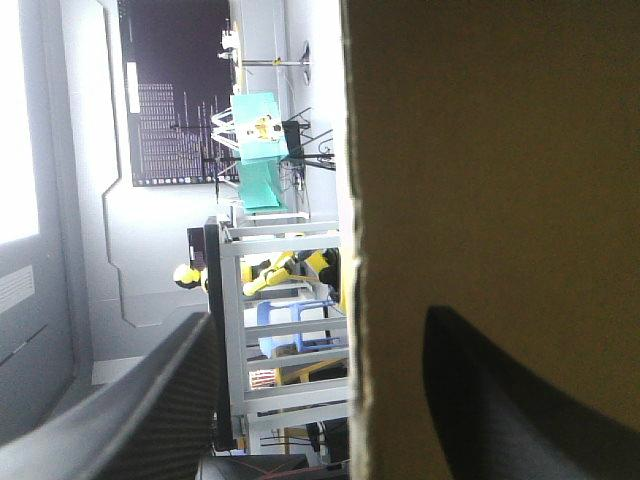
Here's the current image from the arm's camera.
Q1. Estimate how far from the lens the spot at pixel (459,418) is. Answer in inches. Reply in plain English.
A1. Relative to the camera, the spot at pixel (459,418) sits at a depth of 3.6 in.

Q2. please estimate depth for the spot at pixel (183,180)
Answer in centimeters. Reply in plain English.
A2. From where the picture was taken, the spot at pixel (183,180) is about 426.5 cm away.

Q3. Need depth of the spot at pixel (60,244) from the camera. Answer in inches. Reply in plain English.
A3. The estimated depth of the spot at pixel (60,244) from the camera is 166.7 in.

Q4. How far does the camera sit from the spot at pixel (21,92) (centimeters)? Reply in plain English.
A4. The distance between the lens and the spot at pixel (21,92) is 369.2 cm.

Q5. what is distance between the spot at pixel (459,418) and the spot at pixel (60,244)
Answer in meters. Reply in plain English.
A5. Measured in 3D, the distance from the spot at pixel (459,418) to the spot at pixel (60,244) is 4.694 m.

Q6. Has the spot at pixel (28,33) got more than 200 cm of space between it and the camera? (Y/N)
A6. Y

